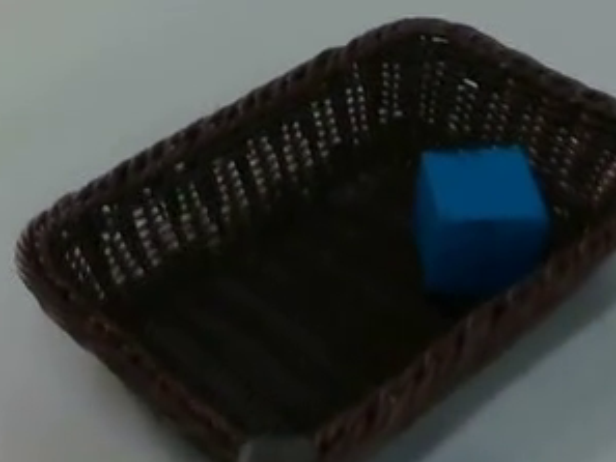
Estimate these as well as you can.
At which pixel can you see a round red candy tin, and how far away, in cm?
no round red candy tin visible
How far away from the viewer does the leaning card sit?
not in the image
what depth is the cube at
56.6 centimeters
